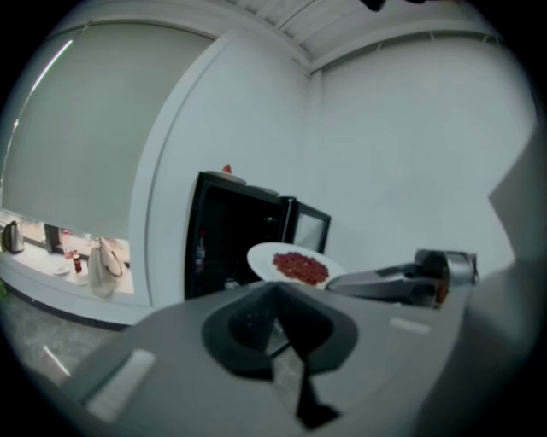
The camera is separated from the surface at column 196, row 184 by 32.9 cm.
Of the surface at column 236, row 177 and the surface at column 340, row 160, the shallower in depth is the surface at column 236, row 177.
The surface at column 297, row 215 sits 51.6 cm from the camera.
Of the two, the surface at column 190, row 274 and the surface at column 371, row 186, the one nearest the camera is the surface at column 190, row 274.
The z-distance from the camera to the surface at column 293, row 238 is 51.7 cm.
